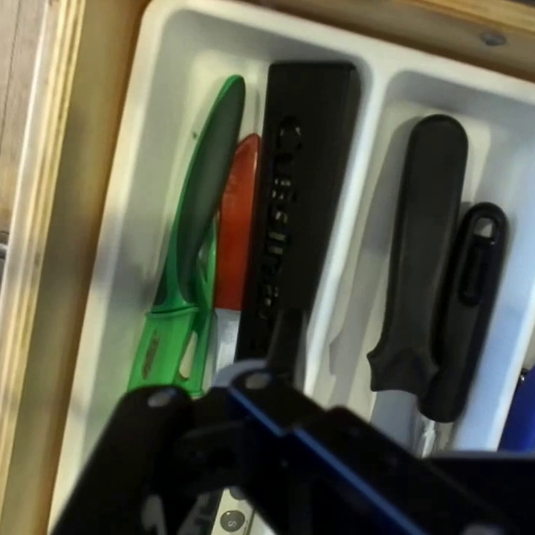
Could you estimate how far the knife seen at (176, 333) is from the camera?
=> 26.3 cm.
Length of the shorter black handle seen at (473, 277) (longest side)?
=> 11.1 cm.
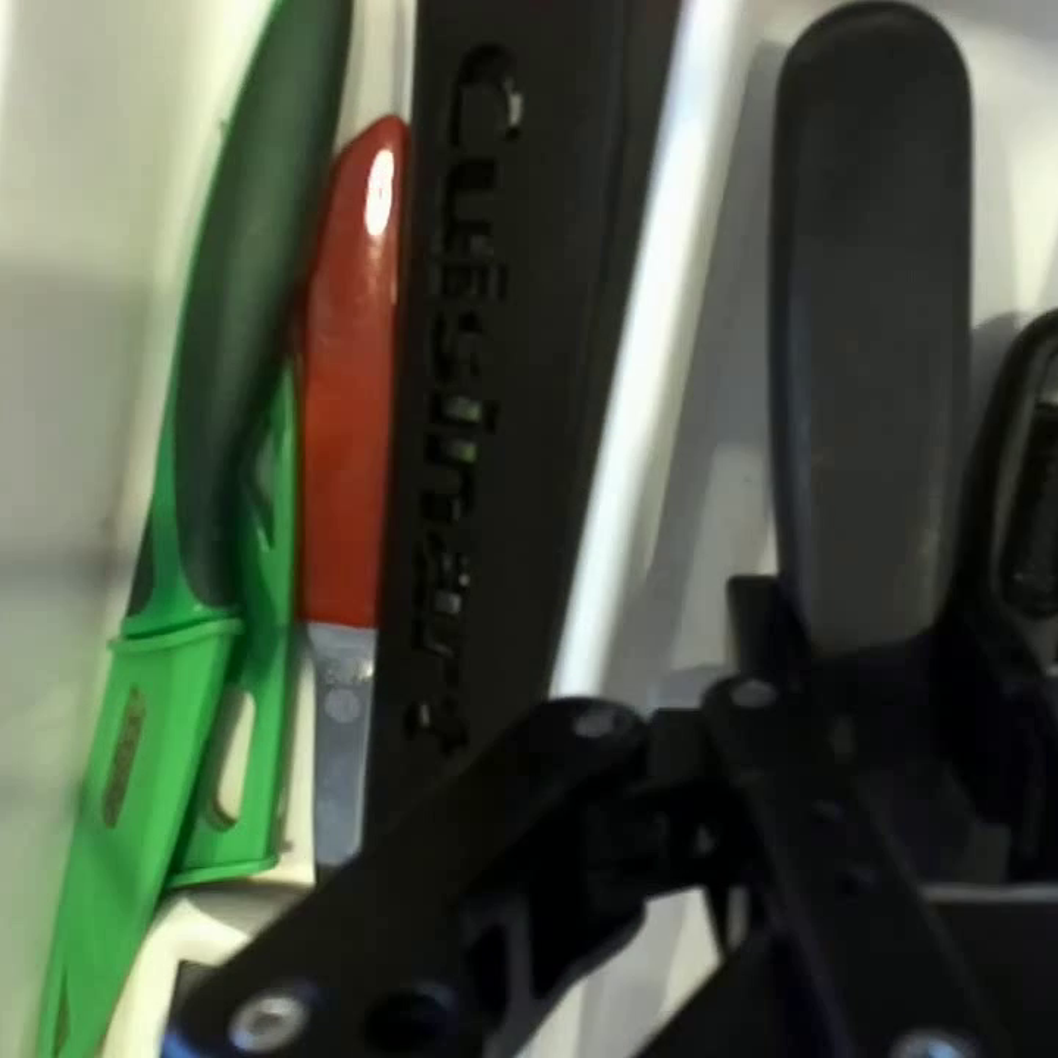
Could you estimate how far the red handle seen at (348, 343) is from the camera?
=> 18.4 cm.
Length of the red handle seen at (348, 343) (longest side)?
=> 8.3 cm.
